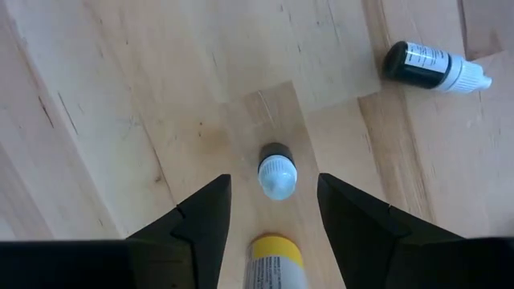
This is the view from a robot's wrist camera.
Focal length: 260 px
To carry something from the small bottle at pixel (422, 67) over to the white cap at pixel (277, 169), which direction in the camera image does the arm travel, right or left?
Left.
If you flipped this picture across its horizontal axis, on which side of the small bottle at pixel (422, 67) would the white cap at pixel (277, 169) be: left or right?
Left.
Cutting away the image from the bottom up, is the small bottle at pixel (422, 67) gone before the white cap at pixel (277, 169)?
No.
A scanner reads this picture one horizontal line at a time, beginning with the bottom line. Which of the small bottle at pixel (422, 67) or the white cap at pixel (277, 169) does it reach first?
The white cap.
